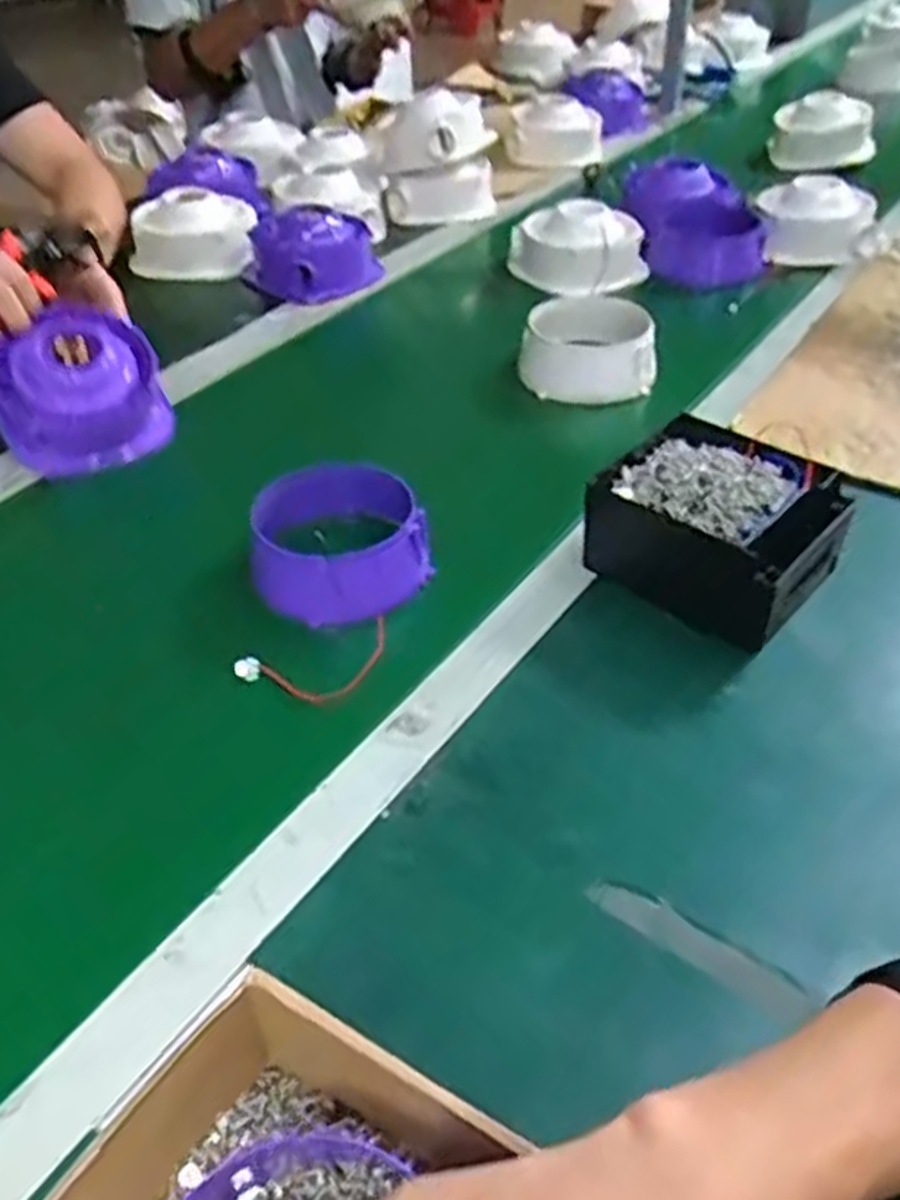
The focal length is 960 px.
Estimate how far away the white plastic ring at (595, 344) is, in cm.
90.0
